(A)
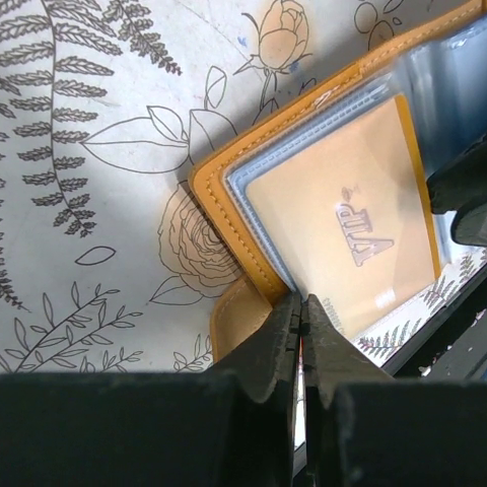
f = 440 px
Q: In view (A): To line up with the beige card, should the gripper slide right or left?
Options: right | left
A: right
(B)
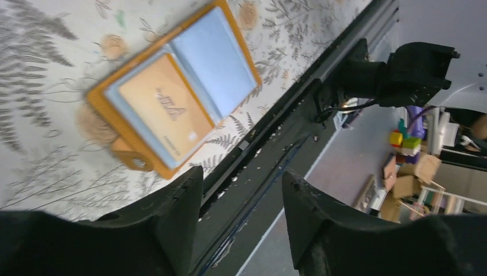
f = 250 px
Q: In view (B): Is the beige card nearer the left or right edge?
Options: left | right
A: left
